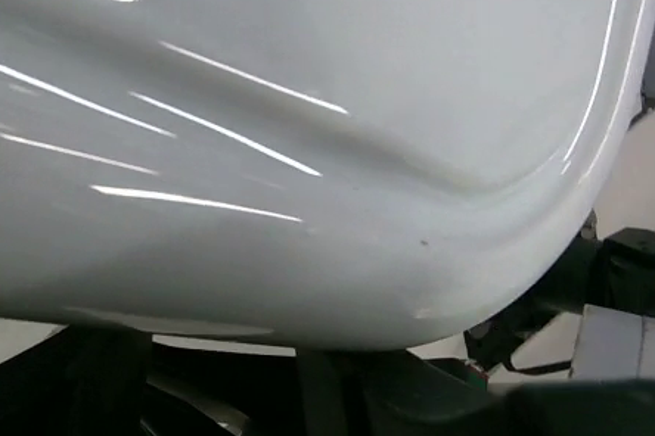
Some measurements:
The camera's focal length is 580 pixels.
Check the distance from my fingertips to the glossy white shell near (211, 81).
about 0.081 meters
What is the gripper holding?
Nothing that can be clearly seen
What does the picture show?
A close view of a glossy, pale grey-white curved panel with bright streaks of reflected light, and dark parts below and to the right of it.
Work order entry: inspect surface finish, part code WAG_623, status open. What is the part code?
The part code is WAG_623.
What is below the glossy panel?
Dark, black parts are below the glossy pale panel.
